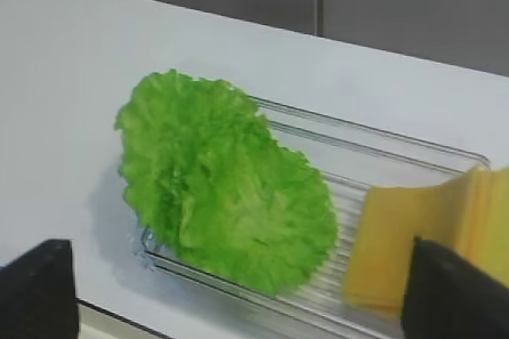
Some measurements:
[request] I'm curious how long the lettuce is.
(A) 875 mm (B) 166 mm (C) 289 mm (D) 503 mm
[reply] (B) 166 mm
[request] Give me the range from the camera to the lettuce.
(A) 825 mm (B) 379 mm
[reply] (B) 379 mm
